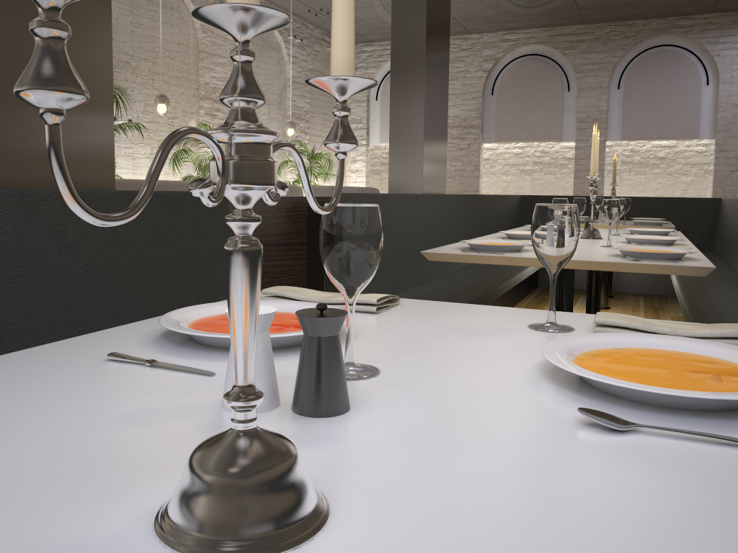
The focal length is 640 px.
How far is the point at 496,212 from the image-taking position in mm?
6047

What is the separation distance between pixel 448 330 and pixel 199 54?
7.82 meters

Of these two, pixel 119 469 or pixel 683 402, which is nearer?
pixel 119 469

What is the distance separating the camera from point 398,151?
5503 millimetres

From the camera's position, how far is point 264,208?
2656 millimetres

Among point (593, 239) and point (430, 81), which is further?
point (430, 81)

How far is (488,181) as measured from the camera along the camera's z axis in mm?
13030

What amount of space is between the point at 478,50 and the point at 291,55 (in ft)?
12.2

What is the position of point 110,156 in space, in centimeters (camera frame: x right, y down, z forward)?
(-91, -33, 226)

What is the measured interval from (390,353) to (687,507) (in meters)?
0.52

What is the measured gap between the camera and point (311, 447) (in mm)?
615

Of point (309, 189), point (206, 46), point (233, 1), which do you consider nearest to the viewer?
point (233, 1)

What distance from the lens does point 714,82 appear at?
10123 mm

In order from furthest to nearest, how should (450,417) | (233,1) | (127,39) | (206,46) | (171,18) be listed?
(206,46), (171,18), (127,39), (450,417), (233,1)

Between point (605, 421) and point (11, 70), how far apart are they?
75.8 inches

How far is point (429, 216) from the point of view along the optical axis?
13.7 feet

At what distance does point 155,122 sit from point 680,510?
7.68 metres

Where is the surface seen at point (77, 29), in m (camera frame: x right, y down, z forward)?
(-0.96, -0.73, 2.10)

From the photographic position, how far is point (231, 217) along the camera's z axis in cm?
46

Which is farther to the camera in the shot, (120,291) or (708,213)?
(708,213)

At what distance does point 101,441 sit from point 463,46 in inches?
462

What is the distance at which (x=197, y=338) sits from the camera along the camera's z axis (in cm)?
101

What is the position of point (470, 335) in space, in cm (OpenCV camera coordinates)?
(18, 15, 111)
